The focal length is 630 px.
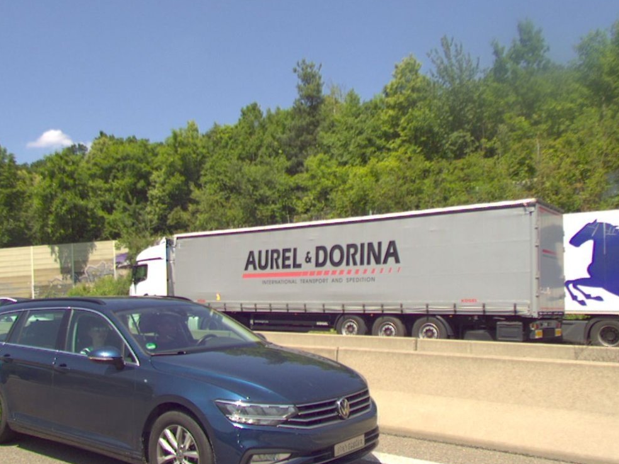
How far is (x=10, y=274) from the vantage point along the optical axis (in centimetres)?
5537

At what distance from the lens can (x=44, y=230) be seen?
5547 cm

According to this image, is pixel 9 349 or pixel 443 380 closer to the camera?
pixel 9 349

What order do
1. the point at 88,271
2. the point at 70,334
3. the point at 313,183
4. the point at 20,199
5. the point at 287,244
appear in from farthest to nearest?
the point at 20,199
the point at 88,271
the point at 313,183
the point at 287,244
the point at 70,334

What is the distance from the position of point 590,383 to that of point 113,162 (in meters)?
60.6

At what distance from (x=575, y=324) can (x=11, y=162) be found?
185ft

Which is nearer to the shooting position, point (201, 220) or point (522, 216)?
point (522, 216)

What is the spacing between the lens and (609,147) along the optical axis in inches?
1397

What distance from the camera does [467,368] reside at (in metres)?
6.13

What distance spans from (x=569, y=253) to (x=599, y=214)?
110cm

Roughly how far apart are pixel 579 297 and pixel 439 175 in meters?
24.2

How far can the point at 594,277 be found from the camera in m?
15.9

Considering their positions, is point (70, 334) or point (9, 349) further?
point (9, 349)

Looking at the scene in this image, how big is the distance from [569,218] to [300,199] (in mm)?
31827

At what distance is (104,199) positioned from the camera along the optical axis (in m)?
58.9

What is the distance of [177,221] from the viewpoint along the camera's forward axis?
5742 cm

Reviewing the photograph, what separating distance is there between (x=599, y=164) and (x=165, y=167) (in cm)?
3400

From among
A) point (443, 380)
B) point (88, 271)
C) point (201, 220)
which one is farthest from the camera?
point (88, 271)

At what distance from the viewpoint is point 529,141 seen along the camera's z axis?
35.5 m

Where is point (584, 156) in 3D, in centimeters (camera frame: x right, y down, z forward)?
(1442, -381, 3559)

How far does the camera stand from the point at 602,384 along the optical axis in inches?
217

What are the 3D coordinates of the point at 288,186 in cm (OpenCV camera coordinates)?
(-164, -315, 4545)

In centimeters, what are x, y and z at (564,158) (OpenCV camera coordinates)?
(1366, -380, 3619)
